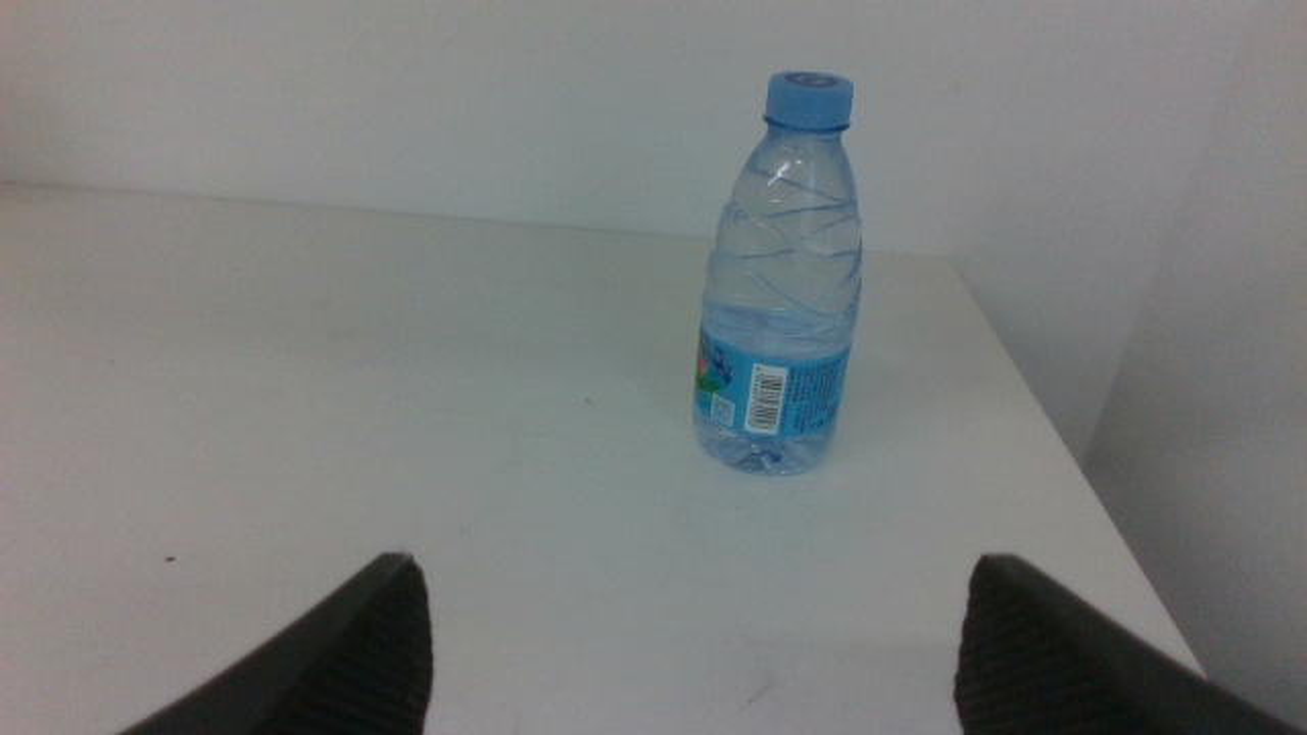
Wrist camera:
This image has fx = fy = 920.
### What gripper opening do I need for the bottle?
62 mm wide.

### Tell me the actual length of the bottle.
I'd guess 169 mm.

